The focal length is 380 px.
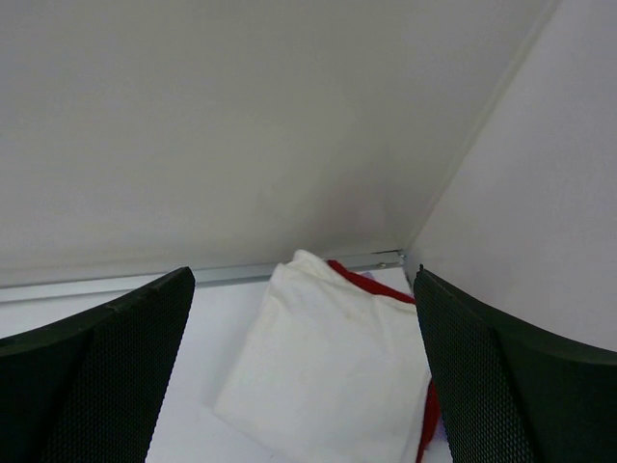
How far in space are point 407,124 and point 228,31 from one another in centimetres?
20.8

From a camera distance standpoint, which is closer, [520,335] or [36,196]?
[520,335]

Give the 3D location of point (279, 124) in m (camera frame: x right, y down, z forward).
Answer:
(-0.038, -0.103, 0.376)

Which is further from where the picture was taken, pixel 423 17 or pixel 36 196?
pixel 36 196

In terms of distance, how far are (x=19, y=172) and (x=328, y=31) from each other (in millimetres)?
324

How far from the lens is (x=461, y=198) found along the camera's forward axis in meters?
0.492

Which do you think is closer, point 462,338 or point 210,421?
point 462,338

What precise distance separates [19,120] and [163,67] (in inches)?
5.39

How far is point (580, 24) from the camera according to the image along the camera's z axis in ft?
1.010

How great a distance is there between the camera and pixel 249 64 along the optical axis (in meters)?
0.315

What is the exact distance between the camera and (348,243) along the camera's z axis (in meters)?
0.598

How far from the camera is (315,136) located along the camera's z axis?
0.397m

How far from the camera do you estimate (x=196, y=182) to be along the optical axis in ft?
1.384

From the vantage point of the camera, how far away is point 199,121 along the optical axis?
0.354 meters

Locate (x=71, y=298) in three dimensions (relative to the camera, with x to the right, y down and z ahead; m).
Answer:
(-0.346, 0.099, 0.528)

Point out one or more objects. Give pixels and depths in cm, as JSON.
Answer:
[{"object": "cream-white t-shirt", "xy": [328, 376], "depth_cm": 42.7}, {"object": "red t-shirt", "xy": [371, 283], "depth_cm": 54.1}]

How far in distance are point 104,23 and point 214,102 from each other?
9.9 cm

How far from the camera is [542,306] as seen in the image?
0.373m
